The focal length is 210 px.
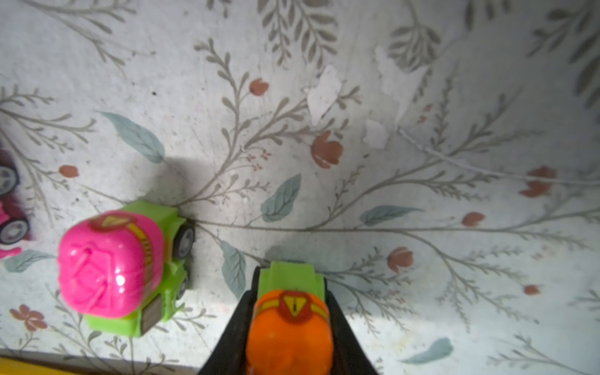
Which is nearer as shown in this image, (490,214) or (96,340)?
(490,214)

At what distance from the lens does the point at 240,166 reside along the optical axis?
8.4cm

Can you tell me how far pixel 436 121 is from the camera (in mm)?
75

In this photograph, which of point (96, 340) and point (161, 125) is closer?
point (161, 125)

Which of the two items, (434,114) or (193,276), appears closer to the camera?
(434,114)

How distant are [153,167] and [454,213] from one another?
4.87 inches

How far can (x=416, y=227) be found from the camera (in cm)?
8.8

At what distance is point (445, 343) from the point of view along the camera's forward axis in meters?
0.107

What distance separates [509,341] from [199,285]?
0.510ft

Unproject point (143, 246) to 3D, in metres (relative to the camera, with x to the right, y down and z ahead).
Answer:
(-0.046, 0.019, 0.067)

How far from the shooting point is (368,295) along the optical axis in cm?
10.0

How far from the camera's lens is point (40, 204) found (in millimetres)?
94

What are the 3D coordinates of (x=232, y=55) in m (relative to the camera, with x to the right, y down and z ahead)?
(-0.019, -0.041, 0.072)

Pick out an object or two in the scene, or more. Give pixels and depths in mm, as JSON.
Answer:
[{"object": "floral-papered worktop", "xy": [422, 194], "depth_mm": 83}, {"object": "pink-domed green plastic truck", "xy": [119, 266], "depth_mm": 62}]

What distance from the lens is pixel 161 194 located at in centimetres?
8.9

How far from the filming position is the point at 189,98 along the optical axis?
77 millimetres

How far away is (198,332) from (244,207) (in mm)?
76
